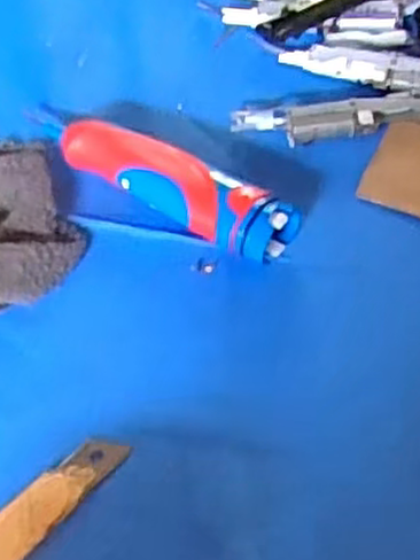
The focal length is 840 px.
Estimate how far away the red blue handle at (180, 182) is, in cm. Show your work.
Edges: (62, 131), (290, 242)
True size: about 12.4 cm
Size in pixels = sqrt((290 - 62)^2 + (242 - 131)^2) = 254 px
Distance from the camera = focal length * true size / size in pixels = 840 * 12.4 / 254 = 41.0 cm
